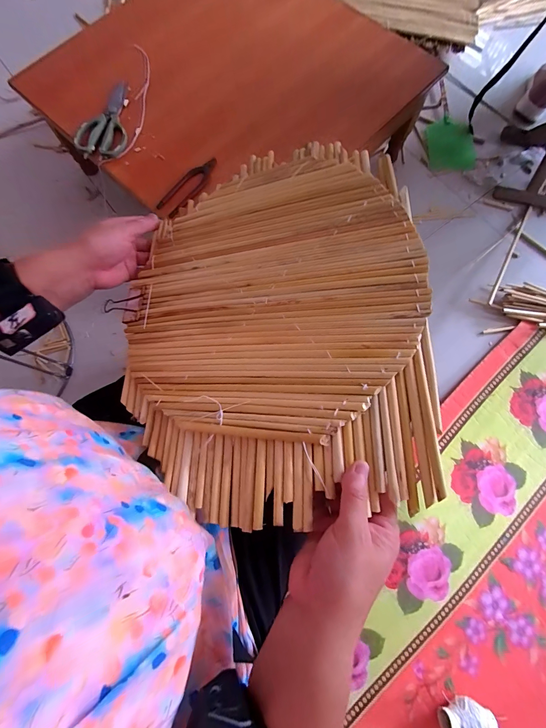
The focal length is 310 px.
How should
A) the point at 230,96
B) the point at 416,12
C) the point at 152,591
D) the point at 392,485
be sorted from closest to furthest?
the point at 152,591 → the point at 392,485 → the point at 230,96 → the point at 416,12

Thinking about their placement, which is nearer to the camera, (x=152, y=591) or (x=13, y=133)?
(x=152, y=591)

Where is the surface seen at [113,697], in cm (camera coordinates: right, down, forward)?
(-7.8, 16.2, 14.9)

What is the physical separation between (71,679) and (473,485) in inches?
28.78

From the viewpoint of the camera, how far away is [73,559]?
0.157m

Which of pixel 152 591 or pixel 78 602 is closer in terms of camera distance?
pixel 78 602

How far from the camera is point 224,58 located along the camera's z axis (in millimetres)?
676

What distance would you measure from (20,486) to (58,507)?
2.2 centimetres

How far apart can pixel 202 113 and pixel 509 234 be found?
0.819 meters

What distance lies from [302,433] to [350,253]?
0.610 feet

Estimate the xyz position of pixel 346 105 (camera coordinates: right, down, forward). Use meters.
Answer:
(0.161, -0.567, 0.670)

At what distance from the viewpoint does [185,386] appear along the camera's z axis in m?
0.328

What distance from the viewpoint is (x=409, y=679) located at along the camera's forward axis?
1.906 feet

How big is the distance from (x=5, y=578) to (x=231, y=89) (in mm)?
868

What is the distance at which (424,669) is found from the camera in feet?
1.914

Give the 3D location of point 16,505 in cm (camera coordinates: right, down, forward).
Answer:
(-13.5, 7.4, 16.0)

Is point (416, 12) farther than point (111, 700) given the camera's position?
Yes

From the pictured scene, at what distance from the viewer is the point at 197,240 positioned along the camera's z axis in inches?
15.60

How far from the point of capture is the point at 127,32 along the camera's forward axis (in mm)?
725

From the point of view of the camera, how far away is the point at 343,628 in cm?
19.5

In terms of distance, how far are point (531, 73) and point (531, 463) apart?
3.799 ft

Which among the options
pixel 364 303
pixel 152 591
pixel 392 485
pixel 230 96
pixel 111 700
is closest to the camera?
pixel 111 700

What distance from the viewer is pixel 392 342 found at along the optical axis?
0.271 meters
